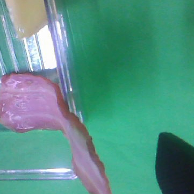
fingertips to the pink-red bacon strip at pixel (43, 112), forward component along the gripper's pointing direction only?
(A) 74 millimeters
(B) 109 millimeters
(A)
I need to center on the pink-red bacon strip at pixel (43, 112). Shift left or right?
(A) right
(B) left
(B)
